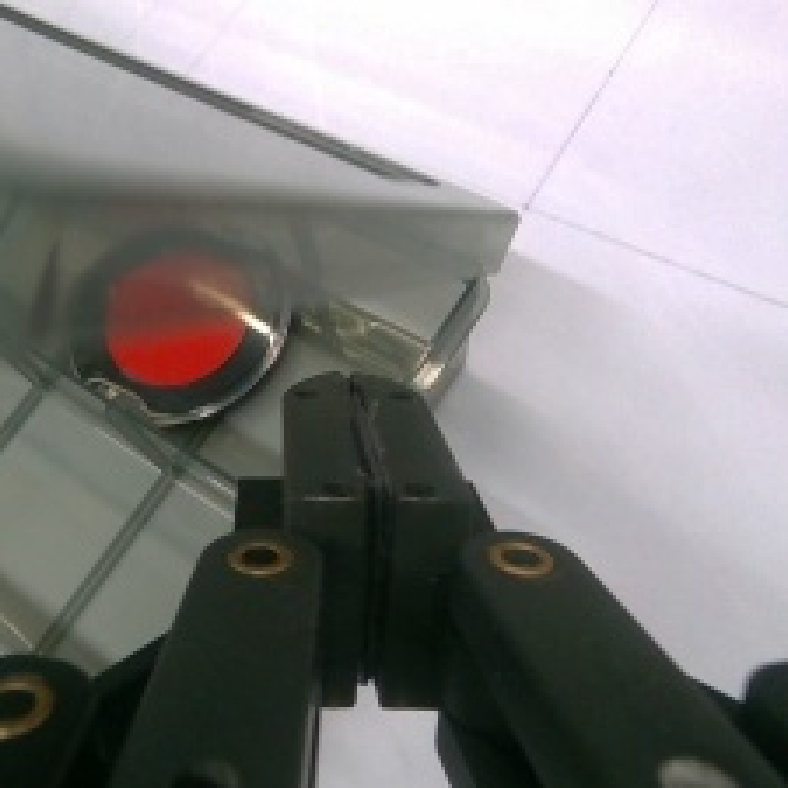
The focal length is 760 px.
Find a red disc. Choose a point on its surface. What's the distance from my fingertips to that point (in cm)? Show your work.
Where the fingertips would meet: pixel (346, 464), depth ≈ 11.2 cm
Red disc: pixel (180, 299), depth ≈ 19.8 cm
Forward = object depth - fingertip depth = 19.8 - 11.2 = 8.6 cm
Right of the fingertips ≈ -3.6 cm
Down from the fingertips ≈ -3.8 cm
Total distance = √(forward² + right² + down²) = √(8.6² + (-3.6)² + (-3.8)²) = 10.1 cm
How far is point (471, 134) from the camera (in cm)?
21.7
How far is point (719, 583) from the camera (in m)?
0.163
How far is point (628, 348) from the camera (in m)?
0.185
